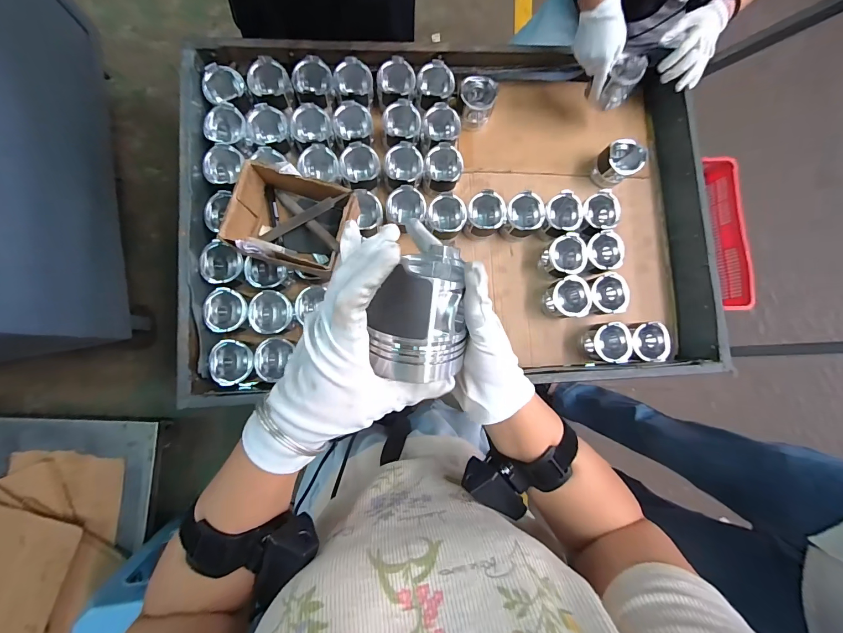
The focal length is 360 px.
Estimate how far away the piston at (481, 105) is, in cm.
83.4
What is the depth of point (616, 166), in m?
0.795
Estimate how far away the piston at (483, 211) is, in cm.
80.0
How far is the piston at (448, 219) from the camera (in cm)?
79.1
